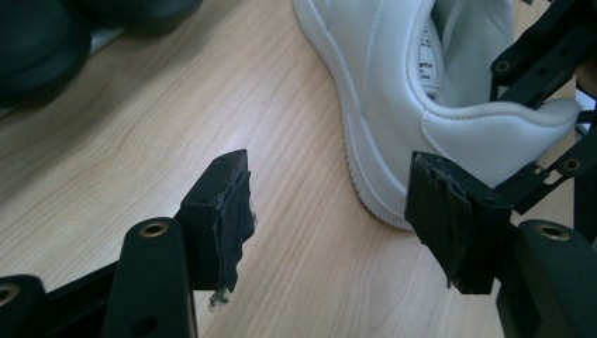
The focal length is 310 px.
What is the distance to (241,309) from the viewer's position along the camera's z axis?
0.516ft

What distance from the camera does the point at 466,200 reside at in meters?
0.08

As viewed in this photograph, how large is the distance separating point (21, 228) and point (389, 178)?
190mm

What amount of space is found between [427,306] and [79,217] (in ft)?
0.66

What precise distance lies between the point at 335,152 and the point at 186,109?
10.4 centimetres

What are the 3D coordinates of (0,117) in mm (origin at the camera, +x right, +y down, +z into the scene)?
(-164, -28, 168)

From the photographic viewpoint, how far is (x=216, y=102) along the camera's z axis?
0.682 feet

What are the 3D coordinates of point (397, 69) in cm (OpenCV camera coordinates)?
(5.0, -5.0, 15.2)

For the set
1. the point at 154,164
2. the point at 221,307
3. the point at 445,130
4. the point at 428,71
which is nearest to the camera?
the point at 445,130

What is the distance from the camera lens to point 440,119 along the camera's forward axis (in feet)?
0.44

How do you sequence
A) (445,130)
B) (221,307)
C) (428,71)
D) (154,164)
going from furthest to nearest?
(428,71), (154,164), (221,307), (445,130)

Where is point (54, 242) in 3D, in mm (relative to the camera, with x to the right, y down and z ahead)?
(-121, 36, 149)

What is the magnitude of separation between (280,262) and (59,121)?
5.98 inches

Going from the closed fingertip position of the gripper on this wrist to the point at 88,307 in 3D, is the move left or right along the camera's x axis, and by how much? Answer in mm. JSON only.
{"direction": "left", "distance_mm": 53}

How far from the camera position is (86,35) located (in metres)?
0.17

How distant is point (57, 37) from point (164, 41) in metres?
0.07

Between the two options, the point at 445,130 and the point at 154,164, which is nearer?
the point at 445,130

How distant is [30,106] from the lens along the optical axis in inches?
6.92

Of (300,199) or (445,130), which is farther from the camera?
(300,199)

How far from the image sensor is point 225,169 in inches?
3.55

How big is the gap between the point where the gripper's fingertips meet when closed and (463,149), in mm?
60

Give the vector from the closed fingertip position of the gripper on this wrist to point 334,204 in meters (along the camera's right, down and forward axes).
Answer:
(0.013, 0.021, 0.085)

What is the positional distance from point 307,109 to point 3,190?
0.591 ft

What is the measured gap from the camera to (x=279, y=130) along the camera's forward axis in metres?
0.21

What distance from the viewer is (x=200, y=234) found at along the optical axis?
7.3 centimetres

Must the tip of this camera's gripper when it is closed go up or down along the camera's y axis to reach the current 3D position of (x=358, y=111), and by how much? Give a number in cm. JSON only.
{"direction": "up", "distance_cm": 3.7}
